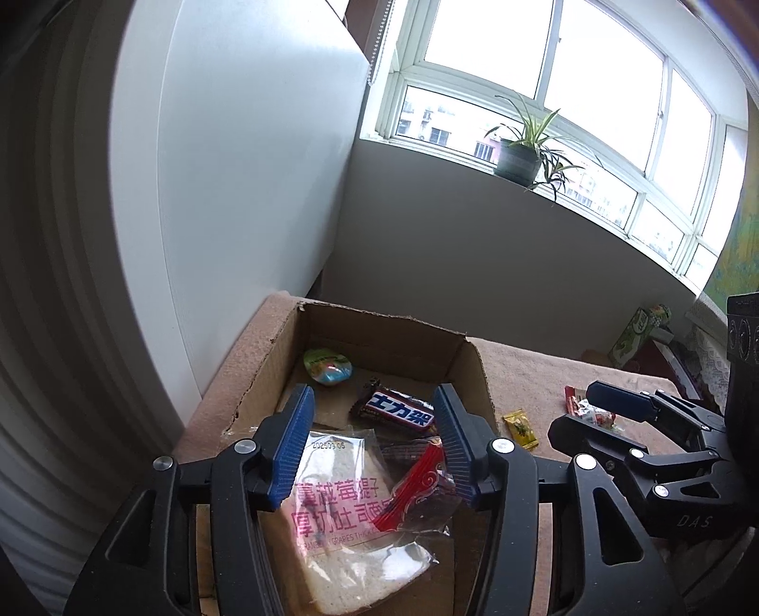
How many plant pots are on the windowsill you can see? Just one
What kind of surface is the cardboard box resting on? It is resting on a surface covered with a pinkish-brown cloth.
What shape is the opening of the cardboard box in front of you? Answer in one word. Rectangular
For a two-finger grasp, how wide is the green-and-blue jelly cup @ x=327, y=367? Close to 47mm.
